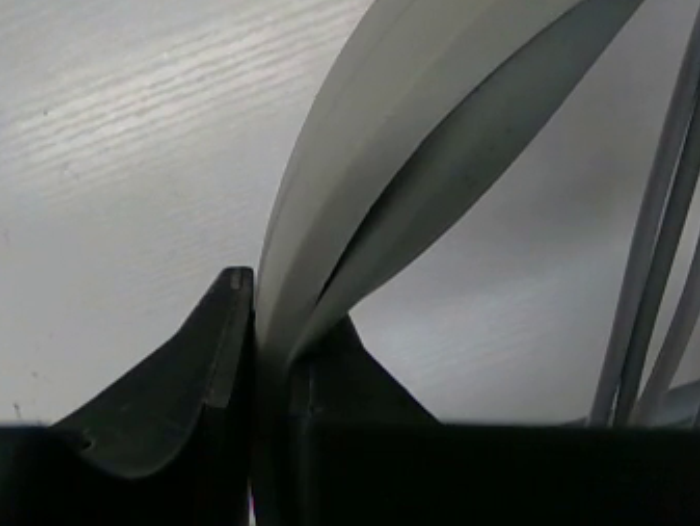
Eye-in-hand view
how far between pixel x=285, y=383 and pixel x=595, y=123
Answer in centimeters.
25.3 cm.
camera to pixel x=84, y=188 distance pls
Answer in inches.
13.2 in.
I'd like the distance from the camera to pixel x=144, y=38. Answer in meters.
0.317 m.
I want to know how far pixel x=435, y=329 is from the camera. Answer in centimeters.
34.4 cm.
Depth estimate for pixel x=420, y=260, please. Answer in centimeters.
33.6 cm.
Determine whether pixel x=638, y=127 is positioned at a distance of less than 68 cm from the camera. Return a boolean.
True
